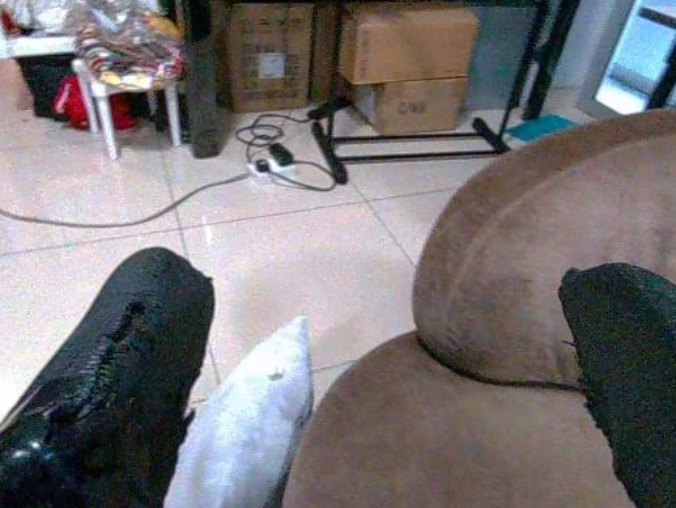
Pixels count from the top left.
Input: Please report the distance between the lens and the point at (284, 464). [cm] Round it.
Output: 61 centimeters
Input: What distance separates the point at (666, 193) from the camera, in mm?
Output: 555 millimeters
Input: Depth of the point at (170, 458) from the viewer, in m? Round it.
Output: 0.08 meters
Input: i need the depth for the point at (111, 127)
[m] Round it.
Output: 1.61 meters
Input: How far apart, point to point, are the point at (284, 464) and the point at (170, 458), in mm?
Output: 574 millimeters
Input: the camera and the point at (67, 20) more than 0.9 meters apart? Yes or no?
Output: yes
